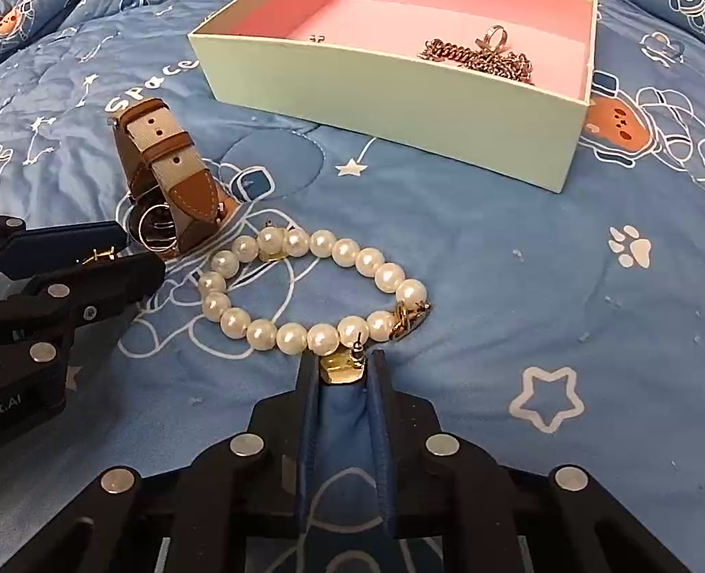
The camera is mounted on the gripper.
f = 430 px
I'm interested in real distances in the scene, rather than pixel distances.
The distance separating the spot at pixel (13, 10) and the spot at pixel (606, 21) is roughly 67.3 centimeters.
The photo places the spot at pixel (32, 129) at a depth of 22.2 centimeters.
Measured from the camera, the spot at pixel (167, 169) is 12.3 centimeters away.
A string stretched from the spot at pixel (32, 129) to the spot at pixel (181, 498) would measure 29.0 centimeters.
